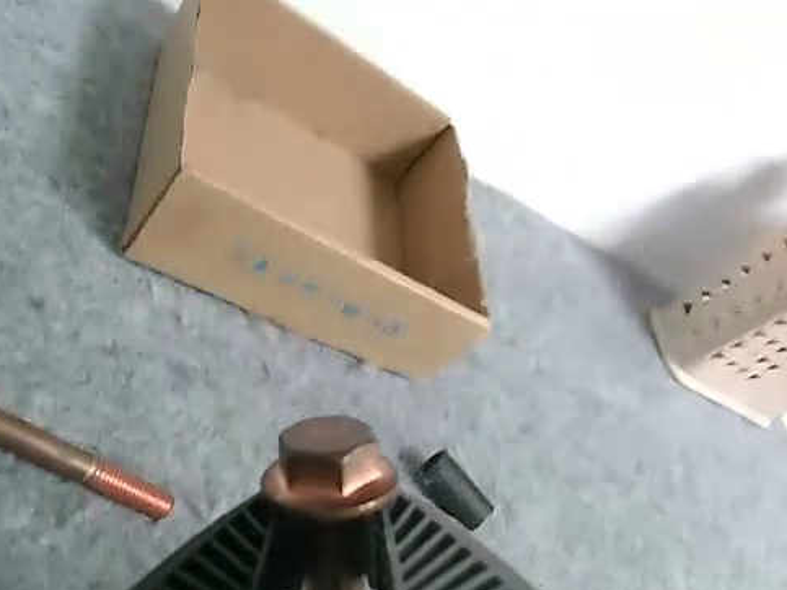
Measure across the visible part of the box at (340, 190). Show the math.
Physical span ≈ 16.3 cm
Edge pixels: (150, 106), (474, 250)
Span in pixels = sqrt((474 - 150)^2 + (250 - 106)^2) = 355 px
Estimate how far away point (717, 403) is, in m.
0.587
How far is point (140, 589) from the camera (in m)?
0.101
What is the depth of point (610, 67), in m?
0.455
